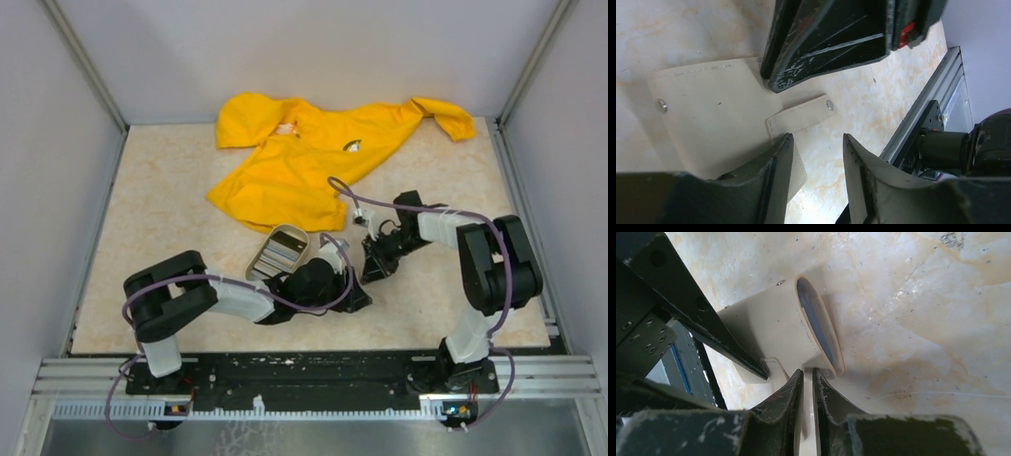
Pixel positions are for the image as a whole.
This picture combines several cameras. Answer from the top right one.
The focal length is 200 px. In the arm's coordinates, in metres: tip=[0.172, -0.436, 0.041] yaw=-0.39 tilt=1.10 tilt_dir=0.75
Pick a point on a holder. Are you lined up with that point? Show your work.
Holder: pixel (709, 116)
Where the gripper would land, going straight down: (795, 136)
Error right in the image ≈ -0.071 m
Error up in the image ≈ 0.014 m
Image right, in the arm's axes = (cos(yaw), sin(yaw)) = (cos(-0.39), sin(-0.39)) = (0.925, -0.380)
Image up, in the arm's axes = (-sin(yaw), cos(yaw)) = (0.380, 0.925)
Move = error right * image right + error up * image up = -0.071 * (0.925, -0.380) + 0.014 * (0.380, 0.925) = (-0.060, 0.040) m
Goal = tip + move = (0.172, -0.436) + (-0.060, 0.040) = (0.112, -0.396) m
Distance to move = sqrt((-0.060)^2 + 0.040^2) = 0.072 m
Lined up (within 0.02 m)? 0.072 >= 0.02, so no
